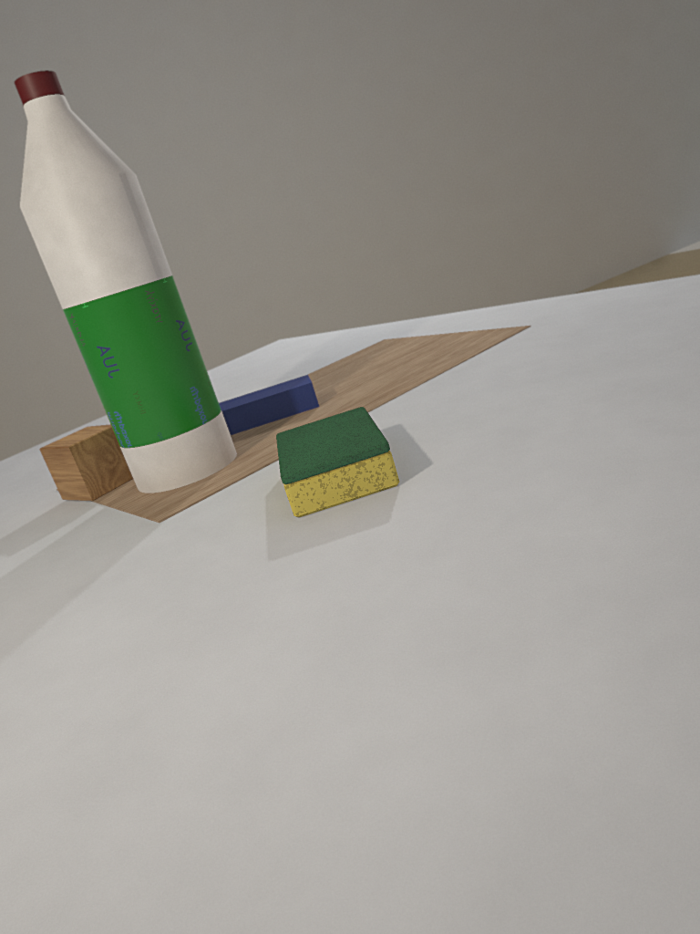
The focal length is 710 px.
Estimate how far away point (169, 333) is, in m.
0.543
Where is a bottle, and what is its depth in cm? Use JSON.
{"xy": [118, 295], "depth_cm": 51.9}
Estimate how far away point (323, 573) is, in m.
0.357
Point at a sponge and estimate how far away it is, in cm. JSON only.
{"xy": [334, 461], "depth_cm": 42.6}
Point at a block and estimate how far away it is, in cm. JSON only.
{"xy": [269, 404], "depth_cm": 67.7}
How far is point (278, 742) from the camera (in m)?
0.247
